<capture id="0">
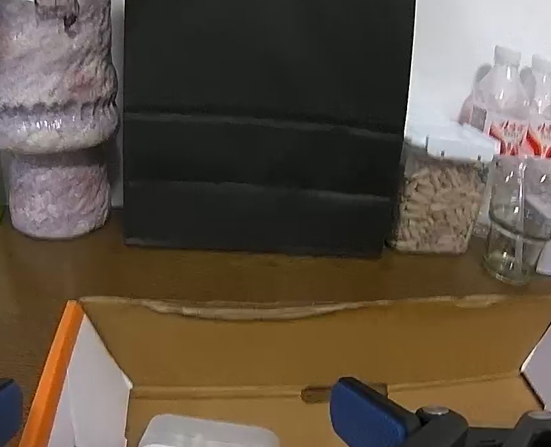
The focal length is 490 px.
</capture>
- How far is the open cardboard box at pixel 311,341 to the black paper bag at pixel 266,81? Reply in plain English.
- Looks like 9.5 inches.
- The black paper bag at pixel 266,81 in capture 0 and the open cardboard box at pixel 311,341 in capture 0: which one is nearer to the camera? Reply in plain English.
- The closer one is the open cardboard box.
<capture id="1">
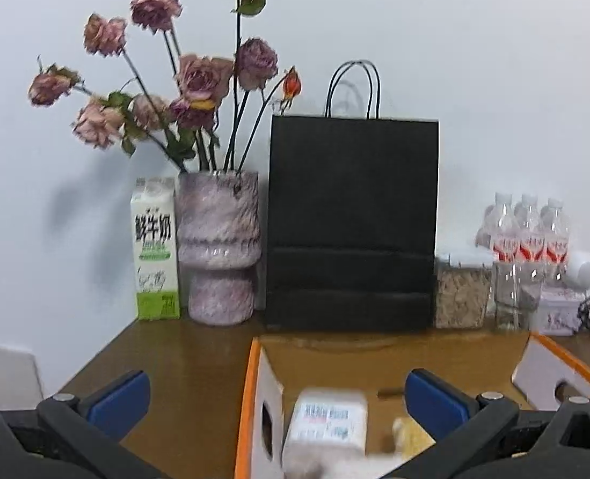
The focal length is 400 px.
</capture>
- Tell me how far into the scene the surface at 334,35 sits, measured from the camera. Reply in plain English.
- Somewhere near 26.0 inches.
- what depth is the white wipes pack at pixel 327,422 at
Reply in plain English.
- The camera is 12.0 inches from the white wipes pack at pixel 327,422.
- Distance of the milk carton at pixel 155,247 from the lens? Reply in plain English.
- That's 24.9 inches.
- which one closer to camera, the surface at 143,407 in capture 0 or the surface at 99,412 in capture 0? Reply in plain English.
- The surface at 99,412 in capture 0 sits closer.
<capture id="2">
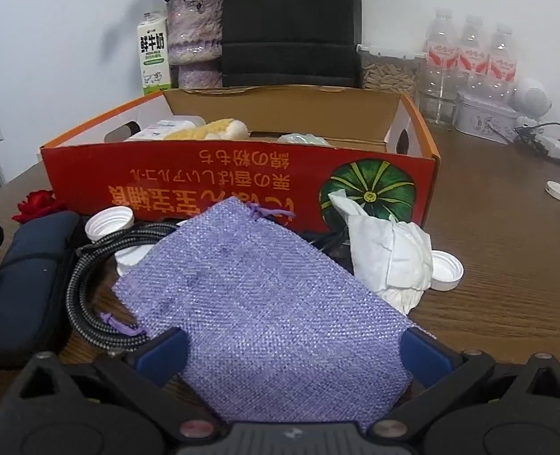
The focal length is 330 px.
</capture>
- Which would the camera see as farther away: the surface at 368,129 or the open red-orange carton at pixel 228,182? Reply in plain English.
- The surface at 368,129, it's more distant.
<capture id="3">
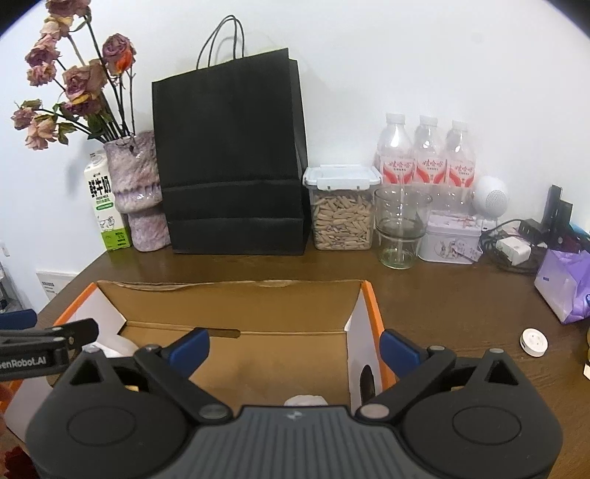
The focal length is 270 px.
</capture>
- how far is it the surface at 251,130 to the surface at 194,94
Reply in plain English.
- About 4.9 inches apart.
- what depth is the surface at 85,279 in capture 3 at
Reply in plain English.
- That's 17.5 inches.
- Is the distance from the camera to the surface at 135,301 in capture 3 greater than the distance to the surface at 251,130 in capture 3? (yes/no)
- No.
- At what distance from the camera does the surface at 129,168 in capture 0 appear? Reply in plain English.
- It's 17.1 inches away.
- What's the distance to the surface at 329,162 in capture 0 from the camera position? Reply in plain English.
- 17.7 inches.
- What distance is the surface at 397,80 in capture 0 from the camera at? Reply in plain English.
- Depth: 16.6 inches.
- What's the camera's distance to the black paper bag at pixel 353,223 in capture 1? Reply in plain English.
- 23.7 inches.
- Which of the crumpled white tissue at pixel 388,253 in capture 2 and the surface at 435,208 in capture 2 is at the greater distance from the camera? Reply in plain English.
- Looks like the surface at 435,208 in capture 2.
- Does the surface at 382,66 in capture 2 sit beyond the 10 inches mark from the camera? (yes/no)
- Yes.
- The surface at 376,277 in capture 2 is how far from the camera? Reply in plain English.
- It's 6.6 inches away.
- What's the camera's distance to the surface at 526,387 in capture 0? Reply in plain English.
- About 12.5 inches from the camera.
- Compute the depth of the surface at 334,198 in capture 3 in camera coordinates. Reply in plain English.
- 16.3 inches, roughly.
